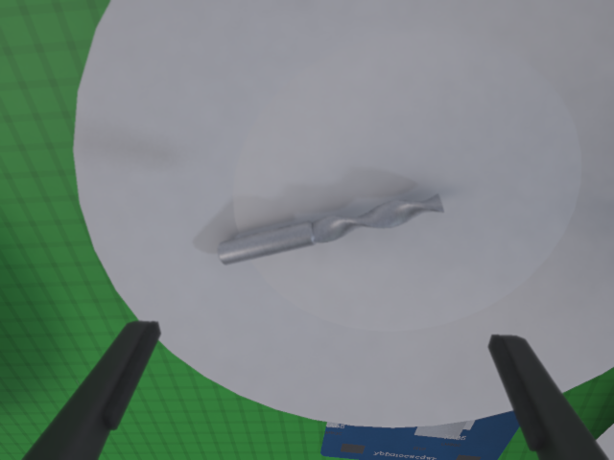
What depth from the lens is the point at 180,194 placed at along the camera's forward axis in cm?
12.1

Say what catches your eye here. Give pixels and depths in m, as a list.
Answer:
- plate (355, 140): 0.116 m
- card (422, 440): 0.201 m

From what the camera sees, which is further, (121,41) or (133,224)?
(133,224)

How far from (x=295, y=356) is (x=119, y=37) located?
11.6cm

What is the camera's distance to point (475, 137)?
0.114 metres

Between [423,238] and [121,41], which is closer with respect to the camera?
[121,41]

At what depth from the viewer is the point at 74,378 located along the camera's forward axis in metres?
0.187

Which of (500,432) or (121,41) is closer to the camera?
(121,41)

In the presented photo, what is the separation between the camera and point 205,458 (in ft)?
0.721

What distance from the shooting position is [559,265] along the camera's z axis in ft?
0.442

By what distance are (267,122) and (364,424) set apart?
12.2 centimetres

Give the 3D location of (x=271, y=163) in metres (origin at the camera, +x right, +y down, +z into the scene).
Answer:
(-0.010, -0.019, 0.121)

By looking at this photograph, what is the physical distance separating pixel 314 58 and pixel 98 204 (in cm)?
6.9

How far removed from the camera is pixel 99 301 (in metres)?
0.160

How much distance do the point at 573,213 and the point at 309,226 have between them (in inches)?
3.09

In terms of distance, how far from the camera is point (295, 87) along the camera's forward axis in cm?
10.9

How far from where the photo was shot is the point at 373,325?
155 millimetres

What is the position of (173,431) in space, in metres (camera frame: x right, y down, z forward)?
(-0.065, 0.099, 0.207)
